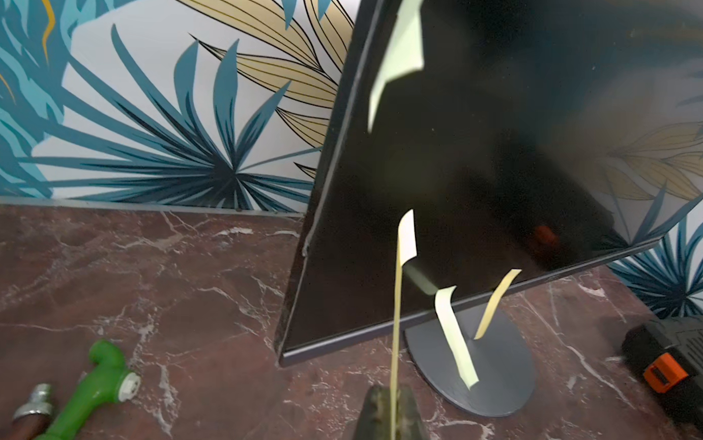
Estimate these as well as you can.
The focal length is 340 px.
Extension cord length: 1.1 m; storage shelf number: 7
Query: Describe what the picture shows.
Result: A tilted black monitor with pale yellow paper strips on and around it stands on a reddish-brown marbled surface, in front of a wall with a leafy pattern, with a green object at the lower left and a black and orange one at the right.
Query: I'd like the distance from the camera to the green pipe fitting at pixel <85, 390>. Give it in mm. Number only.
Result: 331
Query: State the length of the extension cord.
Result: The extension cord is 1.1 m long.
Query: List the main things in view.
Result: monitor, sticky notes, green object, black and orange object, patterned wall
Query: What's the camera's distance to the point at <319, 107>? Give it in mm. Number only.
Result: 541
